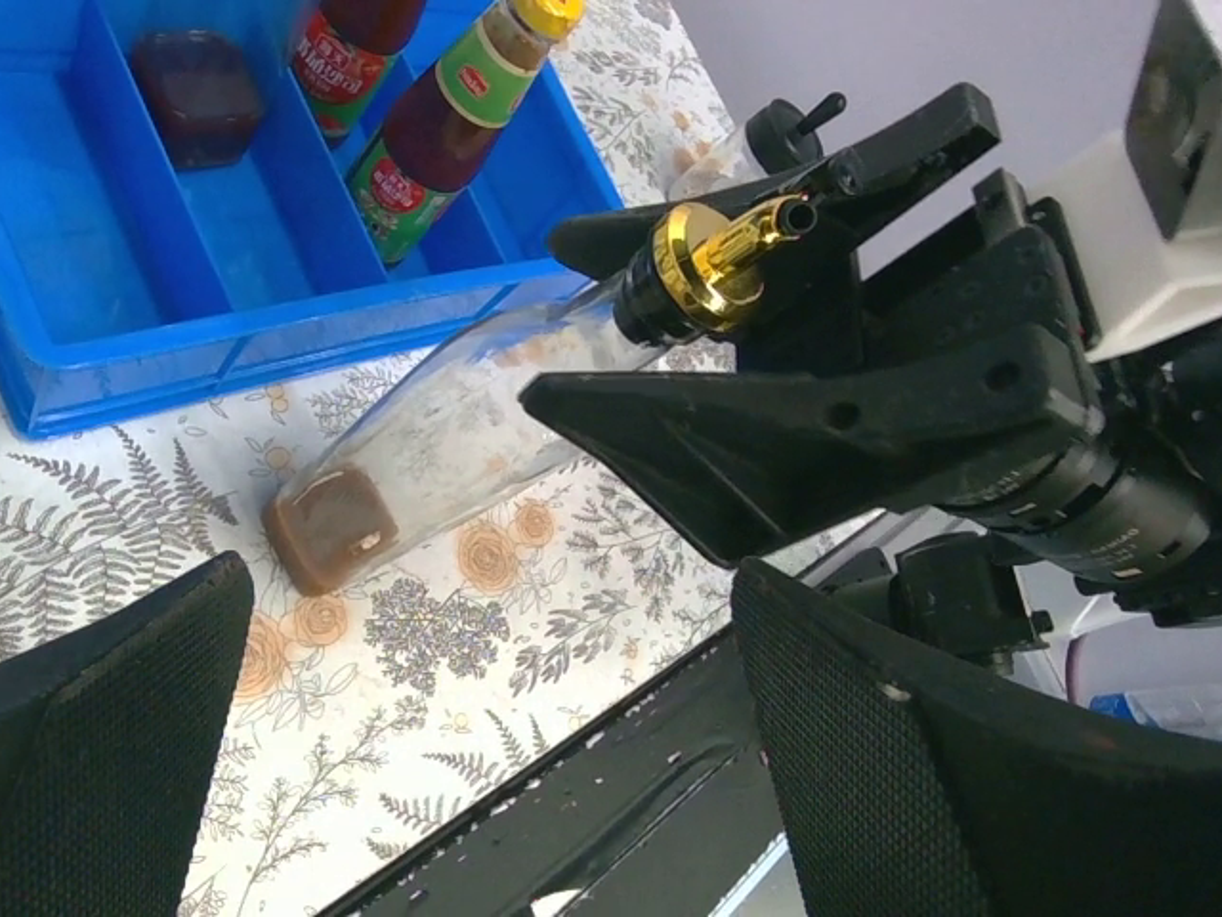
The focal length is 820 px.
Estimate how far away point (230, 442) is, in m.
0.40
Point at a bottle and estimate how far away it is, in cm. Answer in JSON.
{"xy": [415, 170], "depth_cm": 40.0}
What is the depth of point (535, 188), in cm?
53.2
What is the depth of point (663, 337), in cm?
22.2
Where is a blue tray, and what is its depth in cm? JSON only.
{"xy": [172, 287], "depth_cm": 38.8}
